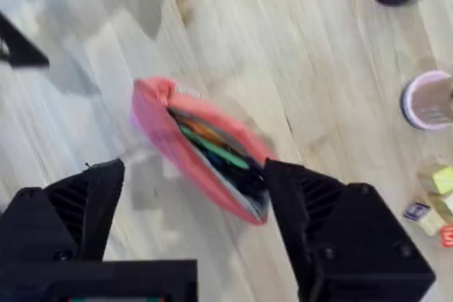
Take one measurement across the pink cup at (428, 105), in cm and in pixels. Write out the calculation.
True size: about 7.9 cm
Endpoints: (428, 71), (428, 129)
Size in the image = 129 - 71 = 58 px
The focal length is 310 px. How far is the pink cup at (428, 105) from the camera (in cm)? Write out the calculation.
Depth = focal length * true size / size in the image = 310 * 7.9 / 58 = 42.2 cm
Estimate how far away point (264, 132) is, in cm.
43.3
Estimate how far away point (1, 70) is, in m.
0.411
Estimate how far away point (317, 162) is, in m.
0.439
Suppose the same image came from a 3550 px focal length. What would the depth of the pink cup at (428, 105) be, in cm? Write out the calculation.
Depth = focal length * true size / size in the image = 3550 * 7.9 / 58 = 483.5 cm
